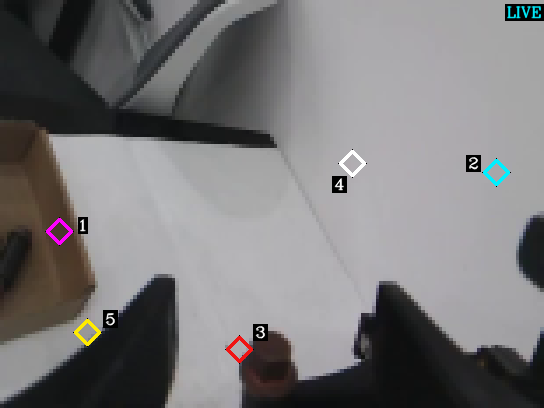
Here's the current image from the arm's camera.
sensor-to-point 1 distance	0.334 m
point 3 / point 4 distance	0.310 m
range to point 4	0.594 m
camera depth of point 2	0.482 m
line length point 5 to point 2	0.445 m
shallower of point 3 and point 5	point 5
